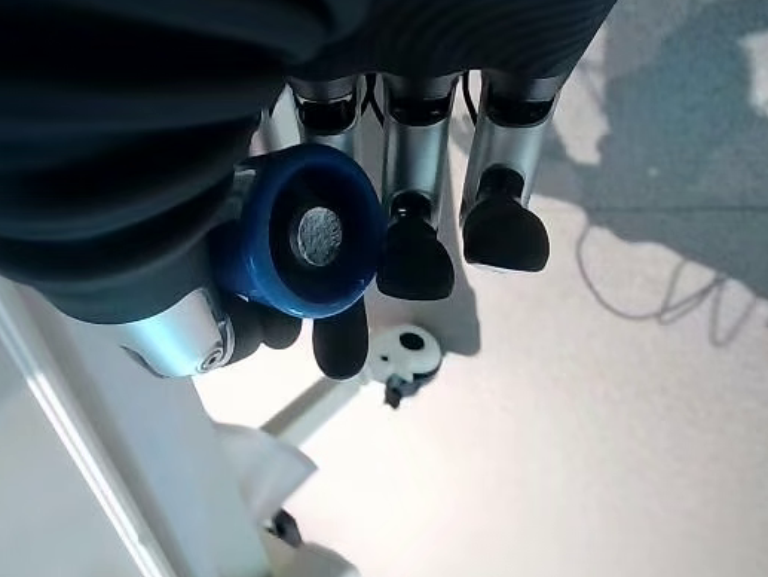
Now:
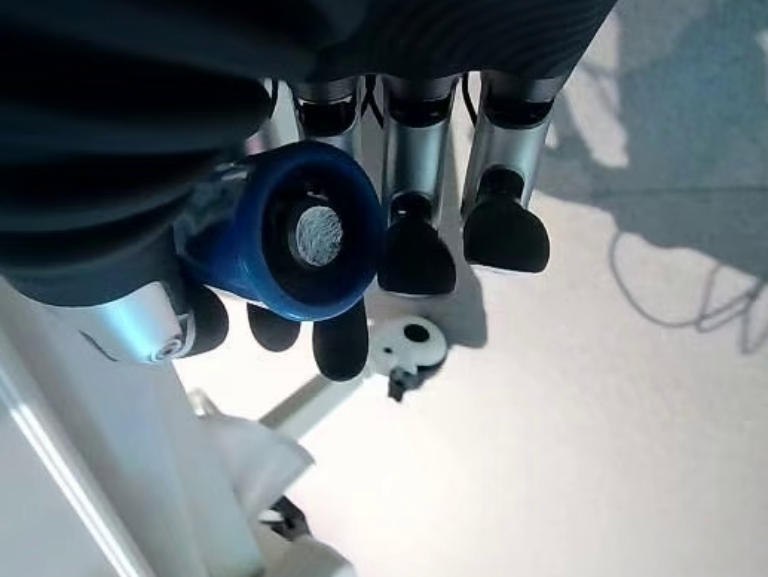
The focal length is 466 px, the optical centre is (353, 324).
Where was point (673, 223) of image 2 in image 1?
[651, 230]
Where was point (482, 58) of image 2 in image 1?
on the gripper
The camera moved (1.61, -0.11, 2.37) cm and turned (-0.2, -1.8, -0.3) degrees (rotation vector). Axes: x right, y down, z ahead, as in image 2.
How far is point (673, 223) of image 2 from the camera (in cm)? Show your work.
Match in image 1: (651, 230)
Lens distortion: small
Without the rotation = (651, 230) rotated by (0.2, 1.8, 0.3) degrees = (673, 228)
Parallax in y = 228 - 223 = 5 px, too small to triangulate
Depth ~ 48.6 cm
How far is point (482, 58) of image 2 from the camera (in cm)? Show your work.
Match in image 1: it moves with the camera, so can't triangulate
Depth ~ 8.5 cm
